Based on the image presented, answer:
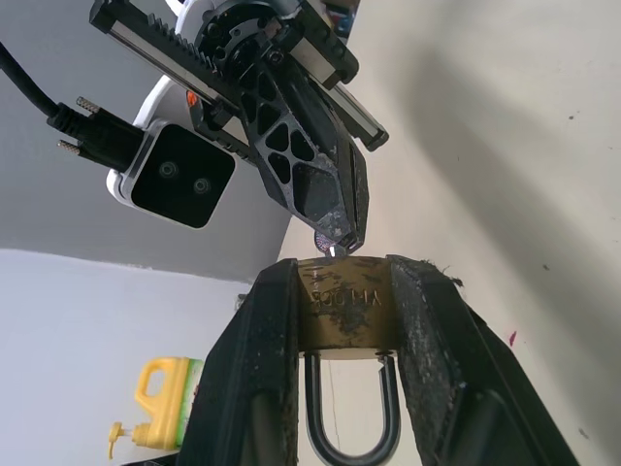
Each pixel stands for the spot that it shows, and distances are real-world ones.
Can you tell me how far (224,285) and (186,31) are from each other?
742 mm

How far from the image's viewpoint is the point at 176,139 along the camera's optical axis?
0.537ft

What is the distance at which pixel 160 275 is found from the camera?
2.699 feet

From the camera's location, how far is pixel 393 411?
90 millimetres

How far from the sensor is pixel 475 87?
0.214 metres

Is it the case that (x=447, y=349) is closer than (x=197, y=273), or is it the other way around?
(x=447, y=349)

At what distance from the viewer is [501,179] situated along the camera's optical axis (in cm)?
18.4

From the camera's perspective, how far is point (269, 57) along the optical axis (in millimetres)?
119

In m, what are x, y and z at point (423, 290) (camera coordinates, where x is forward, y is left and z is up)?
(0.075, -0.022, -0.011)

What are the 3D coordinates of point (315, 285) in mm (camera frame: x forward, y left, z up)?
(90, -1, -12)

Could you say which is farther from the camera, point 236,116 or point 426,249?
point 426,249

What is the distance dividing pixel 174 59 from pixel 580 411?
180 millimetres

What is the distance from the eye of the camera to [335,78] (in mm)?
144

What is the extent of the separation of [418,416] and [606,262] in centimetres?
9.7

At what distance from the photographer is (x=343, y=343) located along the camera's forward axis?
0.084 metres

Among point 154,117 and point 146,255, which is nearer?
point 154,117

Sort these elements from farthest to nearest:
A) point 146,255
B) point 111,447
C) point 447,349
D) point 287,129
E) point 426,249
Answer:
point 146,255 → point 111,447 → point 426,249 → point 287,129 → point 447,349

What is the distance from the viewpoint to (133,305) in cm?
75.9

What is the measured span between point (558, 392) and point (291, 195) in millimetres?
120

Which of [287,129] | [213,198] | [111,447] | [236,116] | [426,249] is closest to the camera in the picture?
[287,129]

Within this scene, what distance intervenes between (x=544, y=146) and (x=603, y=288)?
0.065 meters

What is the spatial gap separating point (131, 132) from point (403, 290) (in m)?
0.131

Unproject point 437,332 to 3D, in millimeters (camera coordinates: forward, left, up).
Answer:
(65, -21, -17)
